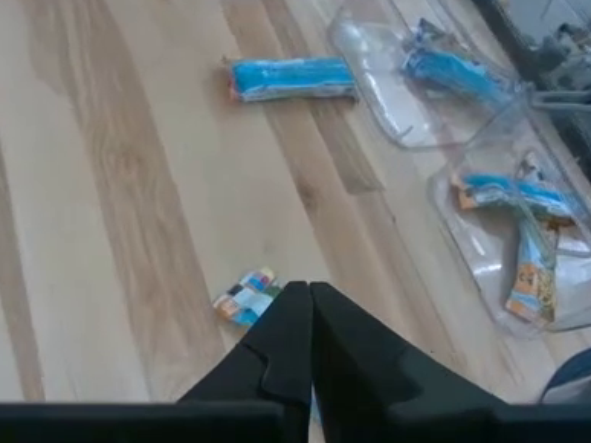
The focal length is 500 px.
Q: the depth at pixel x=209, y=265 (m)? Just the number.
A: 0.282
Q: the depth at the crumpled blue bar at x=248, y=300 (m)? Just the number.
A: 0.276
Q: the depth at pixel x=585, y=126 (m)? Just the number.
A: 0.581
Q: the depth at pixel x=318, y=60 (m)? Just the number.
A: 0.399
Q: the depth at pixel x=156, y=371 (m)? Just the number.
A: 0.239
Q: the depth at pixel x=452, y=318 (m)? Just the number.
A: 0.363
